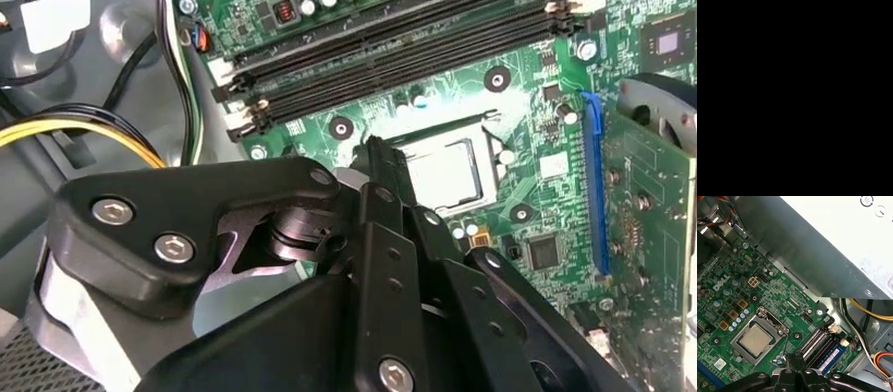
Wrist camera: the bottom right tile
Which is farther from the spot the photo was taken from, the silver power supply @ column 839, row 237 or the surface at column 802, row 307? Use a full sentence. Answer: In this photo, of the silver power supply @ column 839, row 237 and the surface at column 802, row 307, the more distant one is the surface at column 802, row 307.
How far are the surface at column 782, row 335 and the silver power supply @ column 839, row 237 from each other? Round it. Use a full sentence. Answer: The distance of the surface at column 782, row 335 from the silver power supply @ column 839, row 237 is about 16 cm.
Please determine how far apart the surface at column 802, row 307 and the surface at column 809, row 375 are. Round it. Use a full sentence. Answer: Measured point to point, the surface at column 802, row 307 and the surface at column 809, row 375 are 12 cm apart.
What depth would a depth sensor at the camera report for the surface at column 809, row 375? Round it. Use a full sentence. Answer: The surface at column 809, row 375 has a depth from the camera of 10 cm.
